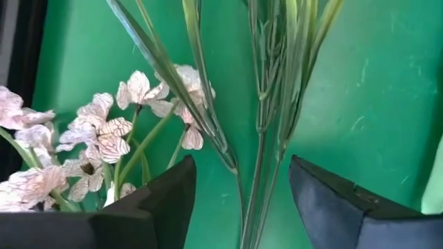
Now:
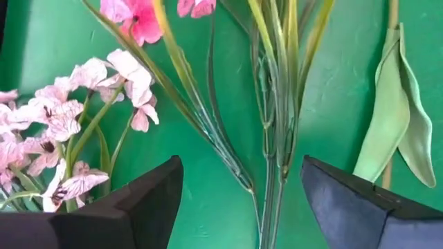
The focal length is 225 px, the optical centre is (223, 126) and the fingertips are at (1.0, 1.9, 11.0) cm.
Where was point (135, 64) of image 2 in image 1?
[187, 77]
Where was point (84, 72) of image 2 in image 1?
[130, 87]
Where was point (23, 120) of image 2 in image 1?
[70, 140]
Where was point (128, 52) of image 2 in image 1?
[186, 67]
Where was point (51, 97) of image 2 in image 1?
[93, 115]
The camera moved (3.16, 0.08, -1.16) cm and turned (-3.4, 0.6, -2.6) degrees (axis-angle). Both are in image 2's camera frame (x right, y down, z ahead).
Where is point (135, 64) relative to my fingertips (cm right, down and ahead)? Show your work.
Same point in image 1: (187, 77)
Lens distortion: small
With the camera's turn undone = (187, 77) rotated by (3.4, -0.6, 2.6) degrees = (187, 61)
Shift in x = 187 - 135 = 52 px
Pixels from centre = 187 - 223 = -36 px
Depth = (focal length * move right - pixels from centre * move ahead) / shift = (225 * 3.16 - (-36) * (-1.16)) / 52 = (711 - 41.76) / 52 = 669.24 / 52 = 12.9 cm
Right of the camera = (x - centre x) * depth / focal length = (135 - 223) * 12.9 / 225 = -5.0 cm
Down from the camera = (y - centre y) * depth / focal length = (64 - 126) * 12.9 / 225 = -3.6 cm
Offset = (right, down, depth) - fingertips = (-5.0, -3.6, 12.9) - (1.0, 1.9, 11.0) = (-6.0, -5.5, 1.9) cm
Would the fingertips close on that exact spot? no
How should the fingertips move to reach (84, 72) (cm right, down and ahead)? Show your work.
Same point in image 1: (130, 87)
Lens distortion: small
With the camera's turn undone = (130, 87) rotated by (3.4, -0.6, 2.6) degrees = (128, 69)
Shift in x = 128 - 84 = 44 px
Pixels from centre = 128 - 223 = -95 px
Depth = (focal length * move right - pixels from centre * move ahead) / shift = (225 * 3.16 - (-95) * (-1.16)) / 44 = (711 - 110.2) / 44 = 600.8 / 44 = 13.7 cm
Right of the camera ≈ -8.6 cm
Down from the camera ≈ -3.4 cm
Offset = (right, down, depth) - fingertips = (-8.6, -3.4, 13.7) - (1.0, 1.9, 11.0) = (-9.6, -5.3, 2.7) cm
Would the fingertips close on that exact spot? no
